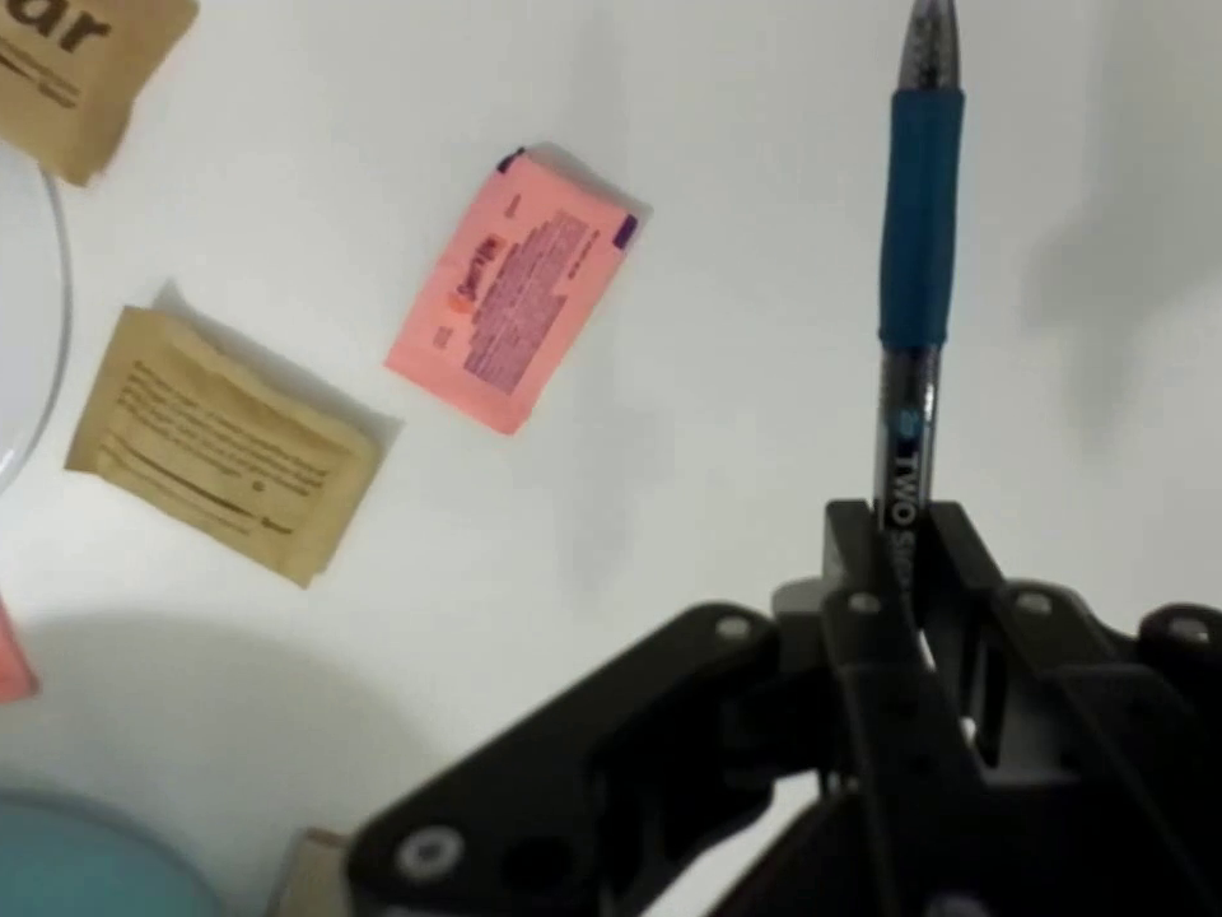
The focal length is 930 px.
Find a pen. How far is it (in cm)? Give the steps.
Position in the image: (927, 103)
Opposite edges: (881, 305), (948, 309)
Size in the image = √((948 - 881)² + (309 - 305)²) = 67 px
Real size ≈ 1.1 cm
Depth = focal length × real size / size in the image = 930 × 1.1 / 67 = 15.3 cm
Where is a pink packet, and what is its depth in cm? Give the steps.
Position in the image: (531, 259)
Opposite edges: (446, 402), (575, 185)
Size in the image = √((575 - 446)² + (402 - 185)²) = 252 px
Real size ≈ 5.9 cm
Depth = focal length × real size / size in the image = 930 × 5.9 / 252 = 21.8 cm
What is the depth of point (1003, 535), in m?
0.240
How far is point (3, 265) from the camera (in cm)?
20.4
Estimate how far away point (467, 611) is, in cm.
24.3
